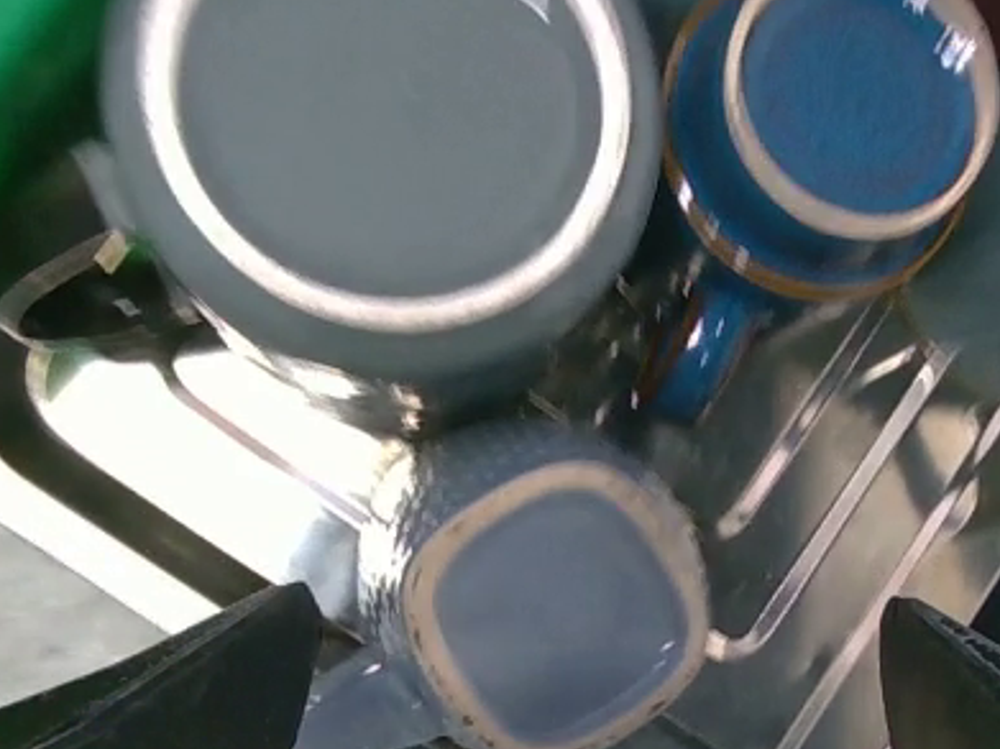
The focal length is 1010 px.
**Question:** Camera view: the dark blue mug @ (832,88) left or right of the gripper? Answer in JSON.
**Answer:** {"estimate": "right"}

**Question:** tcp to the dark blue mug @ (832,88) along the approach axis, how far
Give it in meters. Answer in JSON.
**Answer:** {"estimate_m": 0.080}

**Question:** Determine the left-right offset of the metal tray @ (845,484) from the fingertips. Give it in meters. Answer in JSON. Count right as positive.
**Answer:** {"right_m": 0.059}

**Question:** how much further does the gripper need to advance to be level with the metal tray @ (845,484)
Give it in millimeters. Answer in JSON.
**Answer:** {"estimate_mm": 84}

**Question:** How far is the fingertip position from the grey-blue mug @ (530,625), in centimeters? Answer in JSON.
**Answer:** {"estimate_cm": 0.9}

